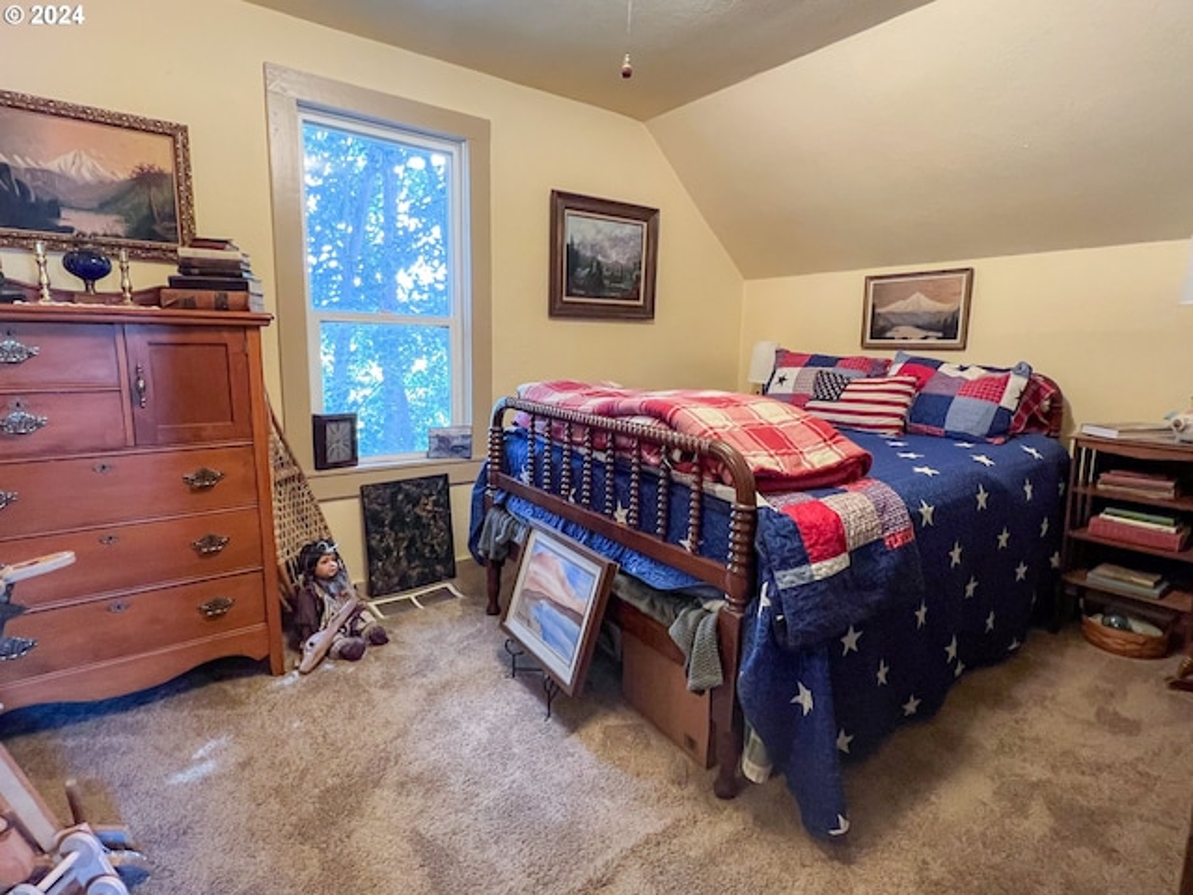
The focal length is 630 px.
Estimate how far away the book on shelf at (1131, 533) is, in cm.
227.5
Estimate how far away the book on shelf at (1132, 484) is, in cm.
227.0
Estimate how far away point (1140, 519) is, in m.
2.29
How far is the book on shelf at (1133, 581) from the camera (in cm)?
231.9
